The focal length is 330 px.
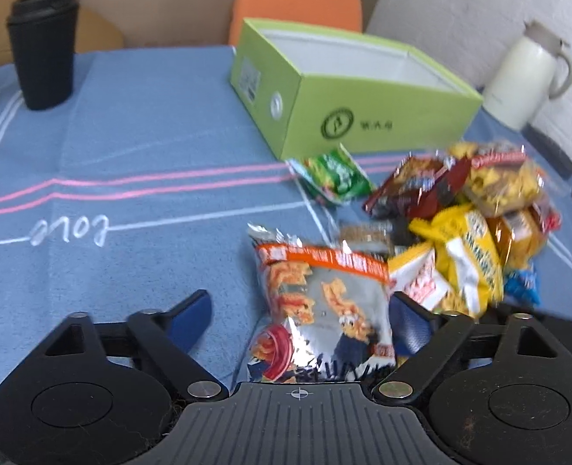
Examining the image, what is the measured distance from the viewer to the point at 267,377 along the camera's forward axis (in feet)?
0.446

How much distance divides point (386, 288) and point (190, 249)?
12.9cm

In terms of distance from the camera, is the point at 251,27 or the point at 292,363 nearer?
the point at 292,363

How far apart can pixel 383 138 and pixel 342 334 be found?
0.243m

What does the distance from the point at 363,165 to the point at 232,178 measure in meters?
0.139

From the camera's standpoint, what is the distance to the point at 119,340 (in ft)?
0.284

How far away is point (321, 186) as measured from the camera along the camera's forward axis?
255 mm

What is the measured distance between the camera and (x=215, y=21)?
70.1 cm

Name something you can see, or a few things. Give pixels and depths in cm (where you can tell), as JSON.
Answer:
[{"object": "open green box", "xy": [341, 89], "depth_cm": 25.3}, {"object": "black cup", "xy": [44, 50]}, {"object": "green packet", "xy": [336, 174], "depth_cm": 25.6}, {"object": "blue tablecloth", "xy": [123, 128], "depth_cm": 27.2}, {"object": "white jug", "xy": [524, 72], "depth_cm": 48.9}]

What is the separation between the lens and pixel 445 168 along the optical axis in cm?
21.9

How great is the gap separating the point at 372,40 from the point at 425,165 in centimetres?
27.2

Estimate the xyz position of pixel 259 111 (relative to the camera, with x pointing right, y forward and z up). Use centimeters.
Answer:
(-2.7, 30.8, 12.0)

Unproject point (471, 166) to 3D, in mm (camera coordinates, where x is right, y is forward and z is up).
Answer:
(148, 226, 52)

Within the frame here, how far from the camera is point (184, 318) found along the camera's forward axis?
11.4 cm

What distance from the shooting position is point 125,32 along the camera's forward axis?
61.0 cm

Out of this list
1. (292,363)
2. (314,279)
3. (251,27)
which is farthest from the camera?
(251,27)

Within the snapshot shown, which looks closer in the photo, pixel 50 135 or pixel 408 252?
pixel 408 252

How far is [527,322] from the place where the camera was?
0.255 ft
